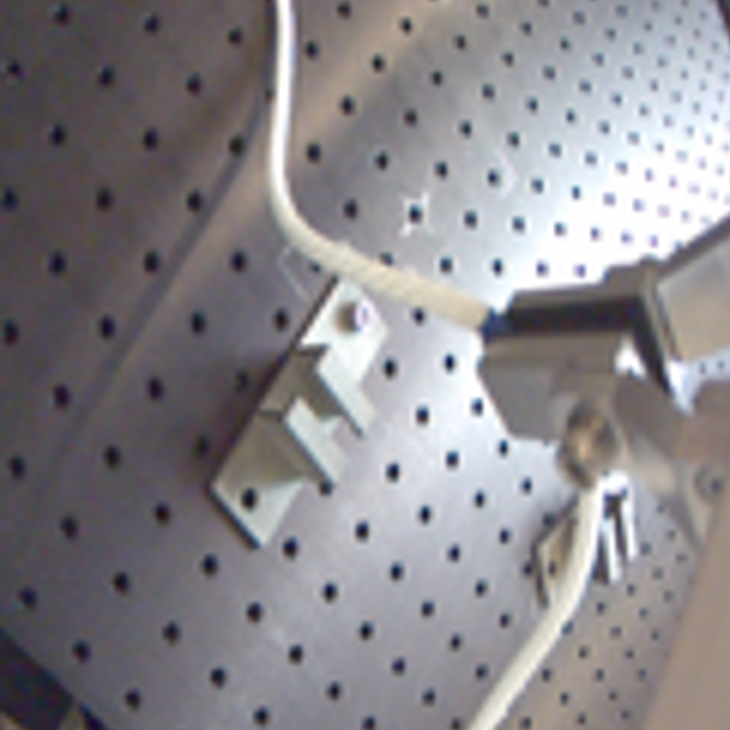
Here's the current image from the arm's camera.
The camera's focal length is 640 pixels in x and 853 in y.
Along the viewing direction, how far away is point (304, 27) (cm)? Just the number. 25.2
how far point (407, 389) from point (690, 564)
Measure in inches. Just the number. 11.4
